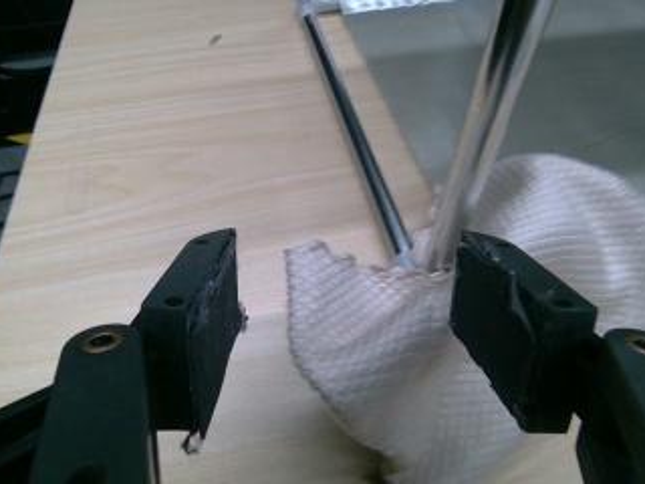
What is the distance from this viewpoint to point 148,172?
226mm

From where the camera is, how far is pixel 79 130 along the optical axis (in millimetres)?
249

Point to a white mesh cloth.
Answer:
[446,333]

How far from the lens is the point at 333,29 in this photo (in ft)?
1.043

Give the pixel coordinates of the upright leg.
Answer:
(488,122)

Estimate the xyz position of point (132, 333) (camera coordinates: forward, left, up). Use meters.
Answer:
(0.066, 0.029, -0.014)

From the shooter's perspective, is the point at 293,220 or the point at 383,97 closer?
the point at 293,220

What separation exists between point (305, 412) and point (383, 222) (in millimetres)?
92

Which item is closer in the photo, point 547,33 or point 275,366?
point 275,366

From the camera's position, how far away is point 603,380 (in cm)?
6.5

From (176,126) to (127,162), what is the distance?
0.036m

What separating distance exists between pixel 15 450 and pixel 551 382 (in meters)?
0.082

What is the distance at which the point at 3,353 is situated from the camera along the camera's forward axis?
16.4 cm

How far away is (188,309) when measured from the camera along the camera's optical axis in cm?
6.9

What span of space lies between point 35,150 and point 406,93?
0.217 metres

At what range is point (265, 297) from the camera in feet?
0.587

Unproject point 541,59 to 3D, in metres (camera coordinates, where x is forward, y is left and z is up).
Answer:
(0.289, -0.143, 0.120)

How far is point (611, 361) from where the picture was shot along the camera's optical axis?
63 mm

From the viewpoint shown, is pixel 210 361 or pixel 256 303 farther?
pixel 256 303
